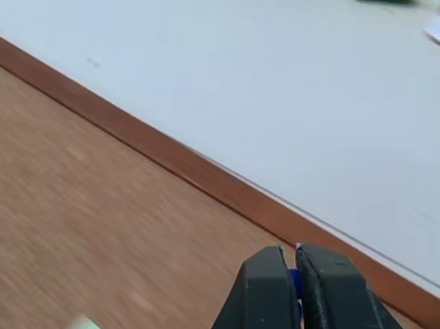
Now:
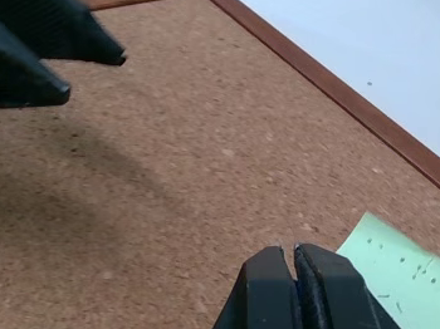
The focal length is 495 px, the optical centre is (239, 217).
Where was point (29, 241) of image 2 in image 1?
out of view
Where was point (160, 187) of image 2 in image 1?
out of view
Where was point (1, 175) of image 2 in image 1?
out of view
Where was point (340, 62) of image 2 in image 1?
[58, 44]
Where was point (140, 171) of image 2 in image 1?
out of view
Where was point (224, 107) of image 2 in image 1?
out of view
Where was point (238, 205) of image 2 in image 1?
out of view
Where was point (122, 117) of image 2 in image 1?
out of view
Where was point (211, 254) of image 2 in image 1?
out of view
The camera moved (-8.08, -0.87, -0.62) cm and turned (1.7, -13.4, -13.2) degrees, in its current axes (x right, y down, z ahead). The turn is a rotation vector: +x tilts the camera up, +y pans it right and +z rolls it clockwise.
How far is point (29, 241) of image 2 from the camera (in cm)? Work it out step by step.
Match in image 1: out of view, so can't triangulate
Estimated depth ≈ 18.2 cm
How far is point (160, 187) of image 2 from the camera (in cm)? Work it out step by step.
Match in image 1: out of view, so can't triangulate
Estimated depth ≈ 21.2 cm
